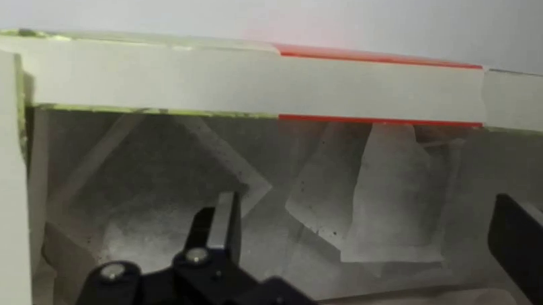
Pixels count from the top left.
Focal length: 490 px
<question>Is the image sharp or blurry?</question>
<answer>Somewhat blurry</answer>
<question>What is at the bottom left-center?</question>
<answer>Black gripper parts with screws</answer>
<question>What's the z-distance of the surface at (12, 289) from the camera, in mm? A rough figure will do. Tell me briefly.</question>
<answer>158 mm from the camera.</answer>
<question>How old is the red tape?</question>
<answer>Can't tell from the photo</answer>
